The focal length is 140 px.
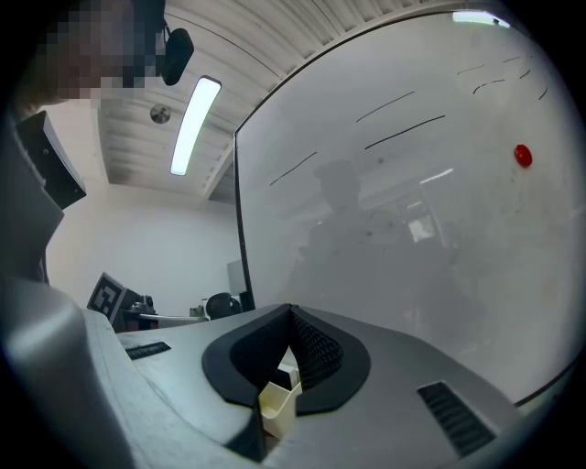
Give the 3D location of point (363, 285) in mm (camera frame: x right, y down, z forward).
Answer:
(103, 75, 181)

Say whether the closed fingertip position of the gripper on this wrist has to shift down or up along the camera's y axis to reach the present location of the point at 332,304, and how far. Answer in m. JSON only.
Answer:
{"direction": "down", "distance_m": 0.063}

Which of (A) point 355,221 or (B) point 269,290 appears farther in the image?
(B) point 269,290

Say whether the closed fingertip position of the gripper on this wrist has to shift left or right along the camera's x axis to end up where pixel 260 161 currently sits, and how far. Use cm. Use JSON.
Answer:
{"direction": "left", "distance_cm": 8.5}

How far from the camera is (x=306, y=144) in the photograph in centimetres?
27.0

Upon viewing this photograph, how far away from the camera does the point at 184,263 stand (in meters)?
2.008

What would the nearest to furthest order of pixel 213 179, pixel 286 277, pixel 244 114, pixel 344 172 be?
pixel 344 172 < pixel 286 277 < pixel 244 114 < pixel 213 179

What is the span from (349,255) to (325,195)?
10.8 cm

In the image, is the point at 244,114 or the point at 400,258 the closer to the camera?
the point at 400,258

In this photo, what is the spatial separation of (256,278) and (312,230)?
19.1 centimetres

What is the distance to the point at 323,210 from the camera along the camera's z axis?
23.4 centimetres

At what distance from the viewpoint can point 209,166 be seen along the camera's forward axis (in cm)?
213.1

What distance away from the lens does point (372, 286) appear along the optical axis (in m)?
0.174

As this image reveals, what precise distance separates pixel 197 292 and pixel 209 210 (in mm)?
1639

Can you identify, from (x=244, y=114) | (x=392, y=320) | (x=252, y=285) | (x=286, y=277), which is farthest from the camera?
(x=244, y=114)

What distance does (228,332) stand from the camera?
66 millimetres

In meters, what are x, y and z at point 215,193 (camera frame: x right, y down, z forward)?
(-1.748, -0.907, 2.855)

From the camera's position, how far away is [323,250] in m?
0.227

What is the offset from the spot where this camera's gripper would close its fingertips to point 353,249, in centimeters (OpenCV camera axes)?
(9.9, -2.9, 9.0)

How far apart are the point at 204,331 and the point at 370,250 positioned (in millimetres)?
204

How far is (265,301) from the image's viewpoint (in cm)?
30.5

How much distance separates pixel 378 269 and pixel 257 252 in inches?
10.34

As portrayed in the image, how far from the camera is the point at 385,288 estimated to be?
0.162m

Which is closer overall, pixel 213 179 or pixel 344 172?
pixel 344 172

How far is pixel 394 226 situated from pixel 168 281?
2785 mm

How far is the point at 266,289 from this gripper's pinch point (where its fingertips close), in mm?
219

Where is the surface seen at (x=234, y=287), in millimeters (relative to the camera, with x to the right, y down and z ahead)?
(-1029, 958, 2281)
